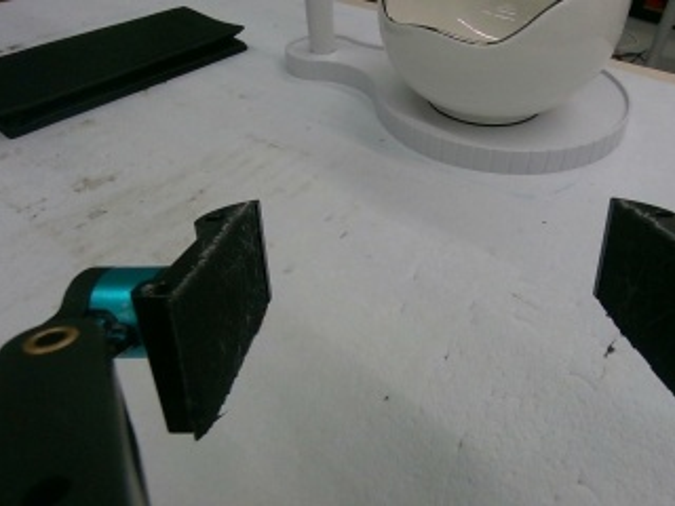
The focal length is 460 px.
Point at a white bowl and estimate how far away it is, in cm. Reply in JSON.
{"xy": [503, 53], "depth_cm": 21.3}
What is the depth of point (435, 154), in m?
0.265
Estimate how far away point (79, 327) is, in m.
0.069
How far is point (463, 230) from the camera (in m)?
0.221
